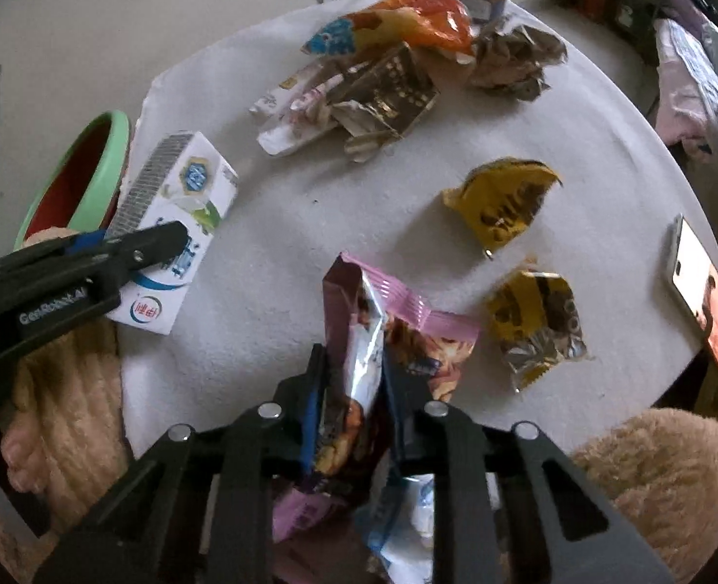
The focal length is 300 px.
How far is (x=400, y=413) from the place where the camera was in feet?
0.27

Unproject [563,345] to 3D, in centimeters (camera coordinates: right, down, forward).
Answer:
(9.3, 2.6, 11.2)

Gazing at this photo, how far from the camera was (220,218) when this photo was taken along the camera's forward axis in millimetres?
177

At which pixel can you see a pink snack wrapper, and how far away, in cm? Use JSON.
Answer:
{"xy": [379, 323], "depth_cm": 10.4}

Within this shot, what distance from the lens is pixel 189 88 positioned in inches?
9.48

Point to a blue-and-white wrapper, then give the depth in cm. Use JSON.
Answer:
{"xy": [408, 522], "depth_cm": 7.1}

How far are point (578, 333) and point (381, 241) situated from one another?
115mm

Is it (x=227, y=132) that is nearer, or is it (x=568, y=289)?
(x=568, y=289)

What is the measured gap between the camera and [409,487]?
0.08m

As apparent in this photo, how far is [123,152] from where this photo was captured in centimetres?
20.7

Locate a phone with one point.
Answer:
[706, 303]

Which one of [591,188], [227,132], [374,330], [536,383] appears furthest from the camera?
[227,132]

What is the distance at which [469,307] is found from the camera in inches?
5.89

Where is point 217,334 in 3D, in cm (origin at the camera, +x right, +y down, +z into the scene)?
(-8.4, 2.6, 16.3)

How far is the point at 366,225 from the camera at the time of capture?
0.552 feet

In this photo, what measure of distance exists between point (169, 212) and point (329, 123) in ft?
0.36

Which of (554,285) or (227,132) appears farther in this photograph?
(227,132)

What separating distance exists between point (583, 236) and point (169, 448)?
0.737ft

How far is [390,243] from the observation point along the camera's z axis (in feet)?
0.54

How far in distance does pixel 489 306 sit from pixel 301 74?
0.651ft
